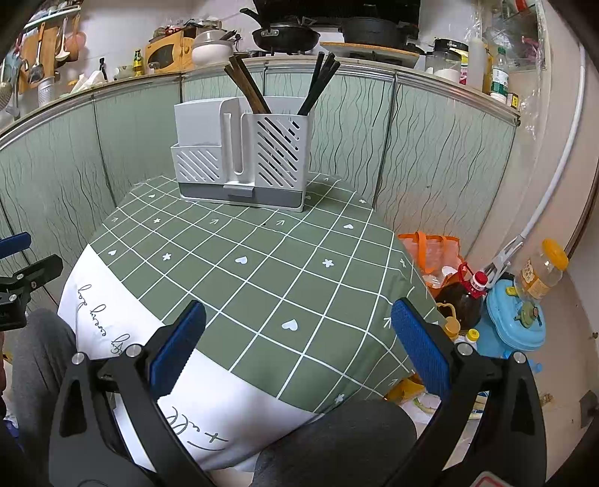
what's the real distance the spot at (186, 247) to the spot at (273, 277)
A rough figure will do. roughly 13 centimetres
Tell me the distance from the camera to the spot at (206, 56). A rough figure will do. roughly 67 centimetres
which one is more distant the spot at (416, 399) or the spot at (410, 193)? the spot at (410, 193)
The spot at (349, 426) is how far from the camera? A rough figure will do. roughly 15 centimetres
